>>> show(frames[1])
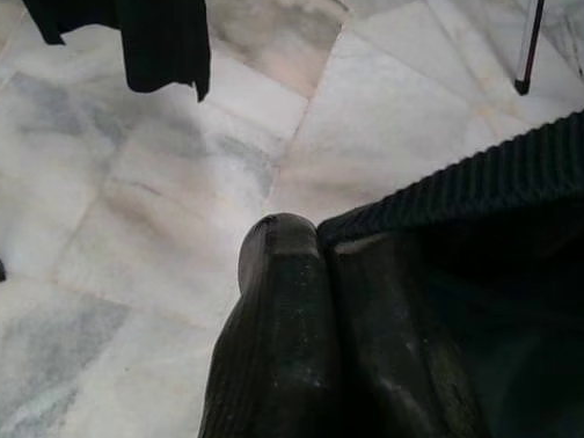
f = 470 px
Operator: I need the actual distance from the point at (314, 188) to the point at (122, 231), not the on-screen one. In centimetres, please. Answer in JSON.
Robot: {"estimate_cm": 34.7}
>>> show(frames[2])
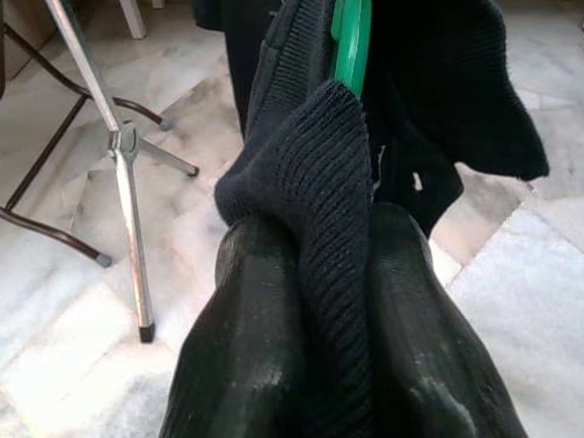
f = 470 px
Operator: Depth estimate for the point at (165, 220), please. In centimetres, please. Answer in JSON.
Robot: {"estimate_cm": 107.4}
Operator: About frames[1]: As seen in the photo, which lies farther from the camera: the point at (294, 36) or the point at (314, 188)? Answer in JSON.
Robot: {"estimate": "point at (294, 36)"}
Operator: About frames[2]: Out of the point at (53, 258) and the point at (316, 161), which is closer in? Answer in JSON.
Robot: {"estimate": "point at (316, 161)"}
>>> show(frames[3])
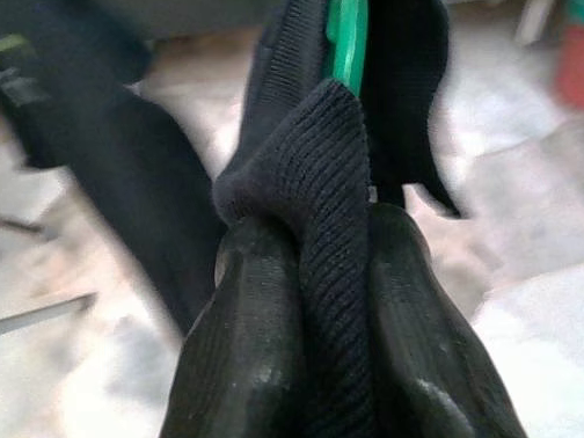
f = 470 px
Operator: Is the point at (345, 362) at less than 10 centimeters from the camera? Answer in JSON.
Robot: {"estimate": true}
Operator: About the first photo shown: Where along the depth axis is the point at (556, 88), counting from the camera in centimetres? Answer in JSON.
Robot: {"estimate_cm": 105.3}
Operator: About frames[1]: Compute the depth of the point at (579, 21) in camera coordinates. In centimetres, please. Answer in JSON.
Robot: {"estimate_cm": 116.6}
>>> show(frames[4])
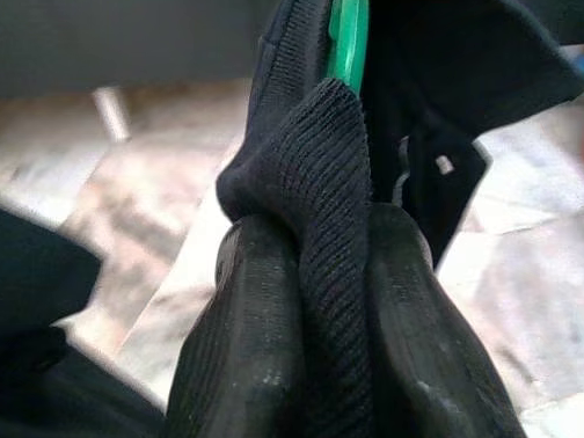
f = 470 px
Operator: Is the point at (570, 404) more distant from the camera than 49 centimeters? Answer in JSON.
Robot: {"estimate": true}
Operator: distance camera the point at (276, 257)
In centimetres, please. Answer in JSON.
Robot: {"estimate_cm": 6.9}
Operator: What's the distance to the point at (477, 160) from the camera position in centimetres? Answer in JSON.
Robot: {"estimate_cm": 14.2}
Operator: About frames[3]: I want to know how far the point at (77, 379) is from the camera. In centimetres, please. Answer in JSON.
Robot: {"estimate_cm": 82.3}
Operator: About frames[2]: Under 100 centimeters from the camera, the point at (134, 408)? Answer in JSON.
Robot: {"estimate": true}
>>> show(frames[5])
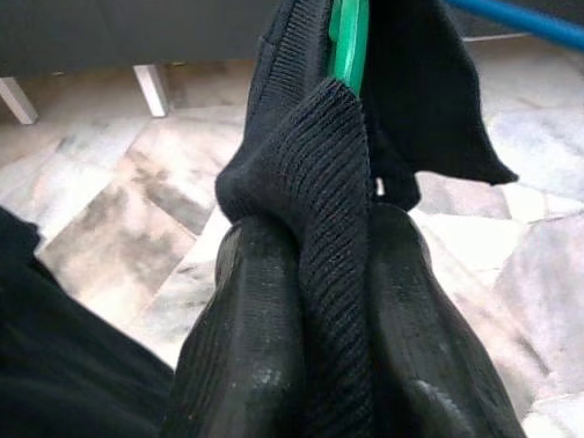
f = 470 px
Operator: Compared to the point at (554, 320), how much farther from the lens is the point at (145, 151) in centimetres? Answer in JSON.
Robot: {"estimate_cm": 37.7}
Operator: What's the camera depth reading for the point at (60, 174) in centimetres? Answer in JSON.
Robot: {"estimate_cm": 117.0}
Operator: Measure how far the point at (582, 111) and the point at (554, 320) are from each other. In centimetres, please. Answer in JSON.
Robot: {"estimate_cm": 58.6}
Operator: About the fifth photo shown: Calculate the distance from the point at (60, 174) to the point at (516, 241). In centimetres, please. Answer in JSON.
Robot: {"estimate_cm": 107.1}
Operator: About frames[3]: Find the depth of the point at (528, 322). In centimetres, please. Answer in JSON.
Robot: {"estimate_cm": 82.6}
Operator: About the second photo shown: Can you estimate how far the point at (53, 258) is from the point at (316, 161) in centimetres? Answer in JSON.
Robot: {"estimate_cm": 109.9}
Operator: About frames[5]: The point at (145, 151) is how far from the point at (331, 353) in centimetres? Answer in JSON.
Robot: {"estimate_cm": 120.7}
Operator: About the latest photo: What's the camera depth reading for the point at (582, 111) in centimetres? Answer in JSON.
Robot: {"estimate_cm": 112.0}
